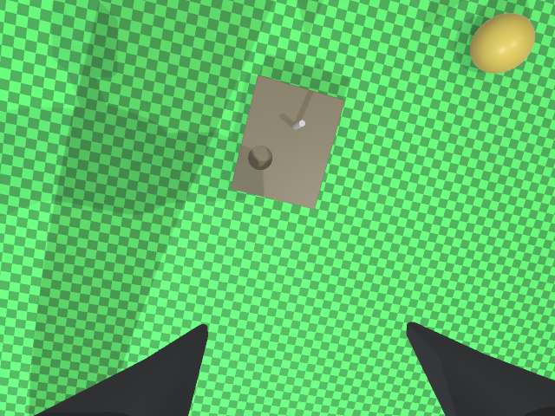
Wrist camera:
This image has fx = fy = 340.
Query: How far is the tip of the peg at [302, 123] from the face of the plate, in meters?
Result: 0.03 metres
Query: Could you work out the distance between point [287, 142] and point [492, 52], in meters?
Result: 0.17 metres
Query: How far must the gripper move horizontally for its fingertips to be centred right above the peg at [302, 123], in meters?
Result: 0.08 metres
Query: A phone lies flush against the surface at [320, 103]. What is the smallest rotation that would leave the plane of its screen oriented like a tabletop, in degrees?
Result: 0°
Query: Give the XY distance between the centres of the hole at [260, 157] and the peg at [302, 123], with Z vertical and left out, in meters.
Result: 0.04 metres
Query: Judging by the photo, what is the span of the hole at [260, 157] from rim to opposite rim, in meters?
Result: 0.02 metres
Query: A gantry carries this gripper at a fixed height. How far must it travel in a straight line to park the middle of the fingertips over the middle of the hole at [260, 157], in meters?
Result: 0.06 metres
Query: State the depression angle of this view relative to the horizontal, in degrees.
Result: 79°
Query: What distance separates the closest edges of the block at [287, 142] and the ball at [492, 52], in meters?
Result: 0.11 metres
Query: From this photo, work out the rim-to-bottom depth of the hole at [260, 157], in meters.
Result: 0.01 metres
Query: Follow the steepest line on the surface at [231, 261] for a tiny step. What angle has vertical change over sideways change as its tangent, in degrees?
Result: 0°
